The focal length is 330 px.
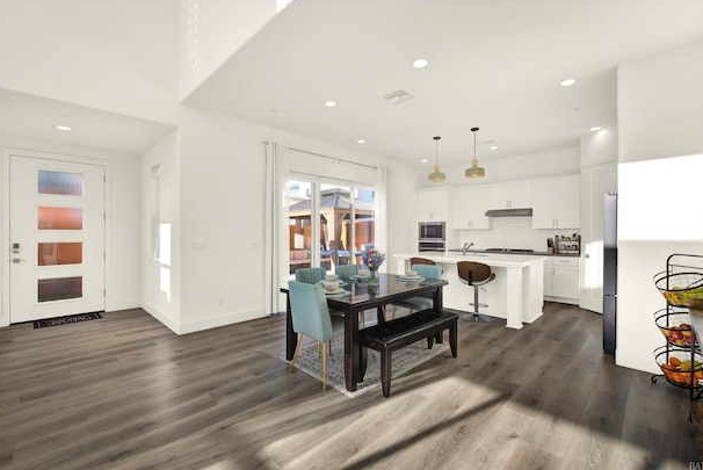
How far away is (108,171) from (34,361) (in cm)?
335

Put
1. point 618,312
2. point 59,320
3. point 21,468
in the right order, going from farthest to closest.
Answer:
point 59,320 > point 618,312 > point 21,468

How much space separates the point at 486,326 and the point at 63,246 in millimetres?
6583

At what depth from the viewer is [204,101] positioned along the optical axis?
4300 mm

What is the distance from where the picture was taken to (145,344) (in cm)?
405

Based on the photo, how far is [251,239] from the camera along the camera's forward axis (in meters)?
5.13

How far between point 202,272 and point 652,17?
5.31m

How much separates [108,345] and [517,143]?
6.98 metres

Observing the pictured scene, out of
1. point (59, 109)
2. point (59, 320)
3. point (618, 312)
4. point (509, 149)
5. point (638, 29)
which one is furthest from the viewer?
point (509, 149)

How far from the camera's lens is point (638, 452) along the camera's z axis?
1.98 m

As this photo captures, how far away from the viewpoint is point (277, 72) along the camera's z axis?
11.4 feet

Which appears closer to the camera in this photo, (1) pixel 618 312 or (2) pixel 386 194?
(1) pixel 618 312

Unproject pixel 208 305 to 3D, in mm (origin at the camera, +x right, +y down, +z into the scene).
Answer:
(-1983, 984, 4652)

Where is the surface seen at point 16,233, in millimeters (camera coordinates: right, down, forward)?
(-4871, -15, 4948)

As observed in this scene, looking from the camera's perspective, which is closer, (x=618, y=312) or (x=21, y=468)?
(x=21, y=468)

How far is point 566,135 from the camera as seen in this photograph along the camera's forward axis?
5.54 meters

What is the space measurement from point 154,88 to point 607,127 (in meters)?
6.52

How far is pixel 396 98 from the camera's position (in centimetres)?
406

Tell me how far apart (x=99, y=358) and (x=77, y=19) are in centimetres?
379

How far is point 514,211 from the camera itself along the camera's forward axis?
6.84 m

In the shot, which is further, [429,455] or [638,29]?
[638,29]

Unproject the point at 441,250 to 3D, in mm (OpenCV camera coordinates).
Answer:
(2108, 355, 7713)

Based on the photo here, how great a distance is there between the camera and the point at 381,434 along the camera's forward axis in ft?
7.23
